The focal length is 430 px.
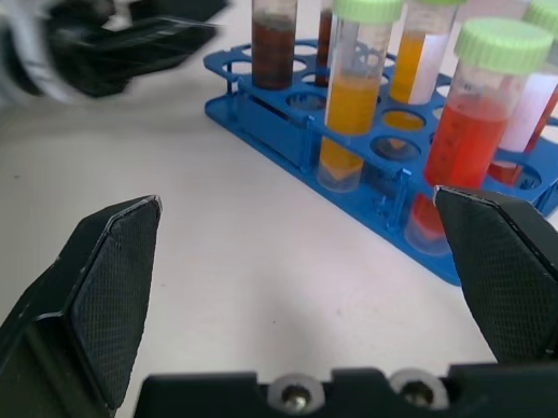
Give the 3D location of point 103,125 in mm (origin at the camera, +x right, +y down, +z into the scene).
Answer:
(-133, -64, 318)

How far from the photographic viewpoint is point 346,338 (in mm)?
193

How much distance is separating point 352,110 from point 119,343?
0.194 metres

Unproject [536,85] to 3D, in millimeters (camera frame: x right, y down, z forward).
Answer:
(135, -65, 225)

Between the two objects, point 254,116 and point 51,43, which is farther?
point 254,116

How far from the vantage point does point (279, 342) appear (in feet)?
0.625

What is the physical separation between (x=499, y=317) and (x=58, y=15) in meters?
0.276

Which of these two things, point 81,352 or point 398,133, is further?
point 398,133

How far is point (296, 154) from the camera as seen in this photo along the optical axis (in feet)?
0.916

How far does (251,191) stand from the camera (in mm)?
273

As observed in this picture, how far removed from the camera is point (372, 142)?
24.3cm

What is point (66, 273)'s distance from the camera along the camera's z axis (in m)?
0.065

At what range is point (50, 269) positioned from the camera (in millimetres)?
67

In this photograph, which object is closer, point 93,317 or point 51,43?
point 93,317

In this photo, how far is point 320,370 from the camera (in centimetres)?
18.1

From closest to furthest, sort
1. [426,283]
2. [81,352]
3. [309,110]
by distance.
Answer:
[81,352] < [426,283] < [309,110]

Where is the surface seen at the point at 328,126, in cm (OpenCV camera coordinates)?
(2.9, -4.9, 25.3)

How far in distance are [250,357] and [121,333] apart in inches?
4.64

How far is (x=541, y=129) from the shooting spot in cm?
24.2

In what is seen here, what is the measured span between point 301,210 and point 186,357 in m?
0.114

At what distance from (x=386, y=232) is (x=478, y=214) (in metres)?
0.159

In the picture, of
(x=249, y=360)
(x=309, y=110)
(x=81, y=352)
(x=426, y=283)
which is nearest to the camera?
(x=81, y=352)

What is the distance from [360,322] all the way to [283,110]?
0.451ft
